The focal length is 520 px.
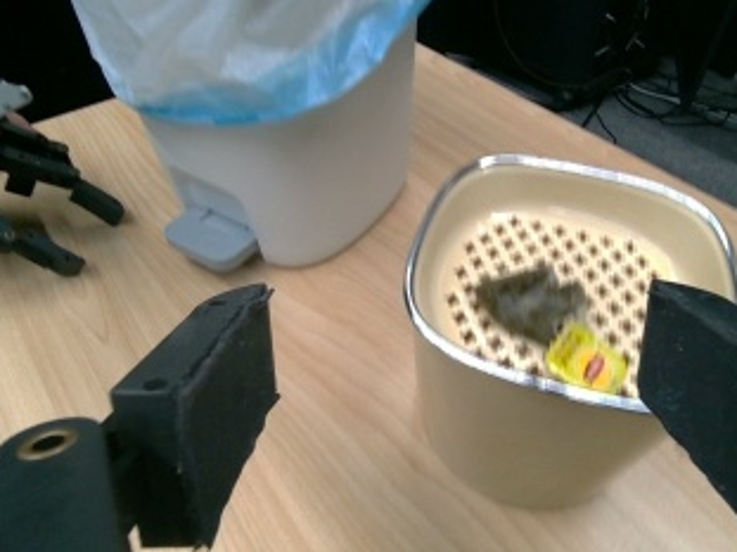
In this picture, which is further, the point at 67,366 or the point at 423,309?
the point at 67,366

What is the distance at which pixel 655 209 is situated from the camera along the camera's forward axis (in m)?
0.257

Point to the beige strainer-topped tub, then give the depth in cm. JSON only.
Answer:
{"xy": [524, 439], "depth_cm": 21.2}

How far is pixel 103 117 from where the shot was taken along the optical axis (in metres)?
0.562

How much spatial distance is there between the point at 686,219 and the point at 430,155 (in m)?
0.289

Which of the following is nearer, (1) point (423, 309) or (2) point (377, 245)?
(1) point (423, 309)

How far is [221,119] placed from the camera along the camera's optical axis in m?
0.288

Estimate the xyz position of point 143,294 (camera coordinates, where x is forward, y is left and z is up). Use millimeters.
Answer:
(394, 164, -14)

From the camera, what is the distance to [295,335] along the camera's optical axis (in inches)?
14.25

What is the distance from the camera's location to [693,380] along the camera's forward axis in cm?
7.9

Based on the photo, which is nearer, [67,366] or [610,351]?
[610,351]

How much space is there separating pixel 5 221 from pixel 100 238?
0.069 meters

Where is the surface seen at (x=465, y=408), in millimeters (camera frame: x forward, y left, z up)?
(221, -43, -58)

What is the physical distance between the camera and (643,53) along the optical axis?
1852 millimetres

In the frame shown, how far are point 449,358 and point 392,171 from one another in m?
0.248

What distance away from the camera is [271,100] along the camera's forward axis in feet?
0.877

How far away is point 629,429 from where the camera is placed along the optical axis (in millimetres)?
189

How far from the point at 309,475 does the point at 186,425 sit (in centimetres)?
24.9
